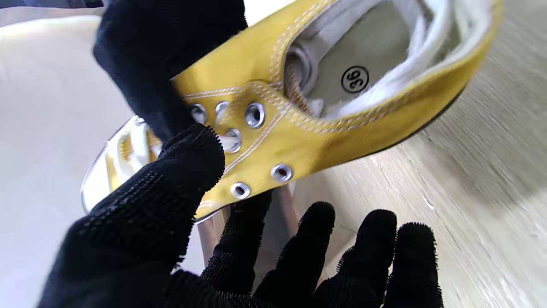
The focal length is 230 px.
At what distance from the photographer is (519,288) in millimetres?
120

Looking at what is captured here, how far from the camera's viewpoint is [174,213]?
6.7 centimetres

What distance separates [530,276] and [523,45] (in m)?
0.110

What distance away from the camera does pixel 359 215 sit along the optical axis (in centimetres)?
25.5

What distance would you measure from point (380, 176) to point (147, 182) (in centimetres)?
19.5

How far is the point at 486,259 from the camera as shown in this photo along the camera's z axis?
133 mm

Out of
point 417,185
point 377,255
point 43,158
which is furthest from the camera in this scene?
point 43,158

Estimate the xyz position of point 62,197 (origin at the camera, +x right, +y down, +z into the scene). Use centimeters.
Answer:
(-42.5, 7.0, 48.0)

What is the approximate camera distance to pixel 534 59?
0.095 m

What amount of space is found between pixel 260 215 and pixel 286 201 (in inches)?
15.54

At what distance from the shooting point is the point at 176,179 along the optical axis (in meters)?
0.071

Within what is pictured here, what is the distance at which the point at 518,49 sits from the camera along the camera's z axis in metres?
0.099

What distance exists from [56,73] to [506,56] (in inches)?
32.57

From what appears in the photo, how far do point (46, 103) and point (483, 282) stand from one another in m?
0.819

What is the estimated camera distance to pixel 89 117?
57.1 cm

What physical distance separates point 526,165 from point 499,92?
0.119ft

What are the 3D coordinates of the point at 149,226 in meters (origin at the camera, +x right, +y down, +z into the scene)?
(-0.031, 0.016, 0.060)

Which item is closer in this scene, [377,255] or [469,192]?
[377,255]

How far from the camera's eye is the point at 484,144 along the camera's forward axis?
12.1cm

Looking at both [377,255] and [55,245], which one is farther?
[55,245]

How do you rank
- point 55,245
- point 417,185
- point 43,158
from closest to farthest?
1. point 417,185
2. point 55,245
3. point 43,158

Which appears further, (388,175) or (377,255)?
(388,175)

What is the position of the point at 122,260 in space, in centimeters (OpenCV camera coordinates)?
(-3.3, 2.2, 5.3)
